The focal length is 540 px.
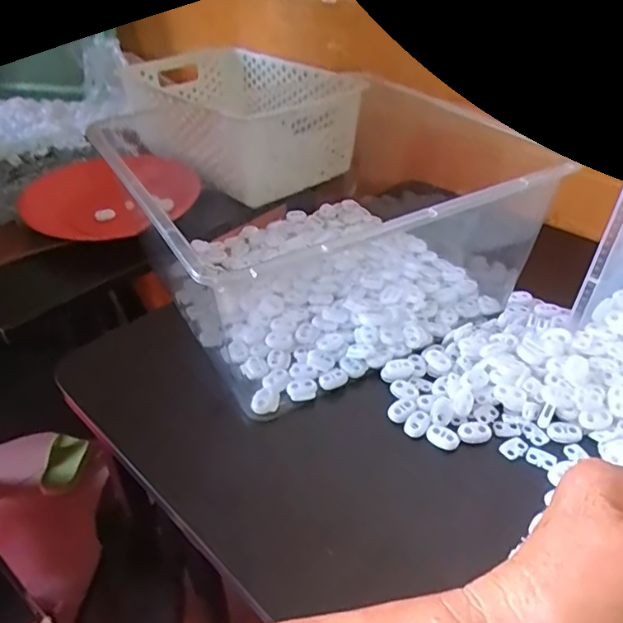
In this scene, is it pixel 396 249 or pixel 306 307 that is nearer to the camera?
pixel 306 307

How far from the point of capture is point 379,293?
48.4 centimetres

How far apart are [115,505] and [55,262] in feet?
1.521

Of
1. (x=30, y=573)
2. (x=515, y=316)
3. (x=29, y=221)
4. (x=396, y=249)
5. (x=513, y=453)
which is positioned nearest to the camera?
(x=513, y=453)

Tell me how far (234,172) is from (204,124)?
65 mm

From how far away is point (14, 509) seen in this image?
1150mm

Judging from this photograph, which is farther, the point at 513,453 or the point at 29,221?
the point at 29,221

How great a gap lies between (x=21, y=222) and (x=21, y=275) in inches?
4.03

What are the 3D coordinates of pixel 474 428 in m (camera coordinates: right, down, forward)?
(0.113, 0.082, 0.375)

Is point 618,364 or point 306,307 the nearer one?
point 618,364

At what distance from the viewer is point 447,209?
1.110ft

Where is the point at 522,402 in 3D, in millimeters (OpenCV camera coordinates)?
(150, 65, 383)

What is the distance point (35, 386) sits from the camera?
2.390 ft

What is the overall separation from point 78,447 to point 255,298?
101.3cm

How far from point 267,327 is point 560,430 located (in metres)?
0.235

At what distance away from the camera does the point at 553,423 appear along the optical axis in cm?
37.5

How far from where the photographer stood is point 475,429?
1.228ft

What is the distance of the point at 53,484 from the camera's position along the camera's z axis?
1177 millimetres

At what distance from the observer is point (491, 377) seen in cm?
39.9

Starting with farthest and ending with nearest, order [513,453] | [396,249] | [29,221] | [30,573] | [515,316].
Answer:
[30,573] → [29,221] → [396,249] → [515,316] → [513,453]

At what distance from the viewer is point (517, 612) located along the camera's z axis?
0.209 meters

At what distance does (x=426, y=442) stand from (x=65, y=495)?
1.066 m

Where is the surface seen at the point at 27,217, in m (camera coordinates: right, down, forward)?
(-0.325, -0.107, 0.616)
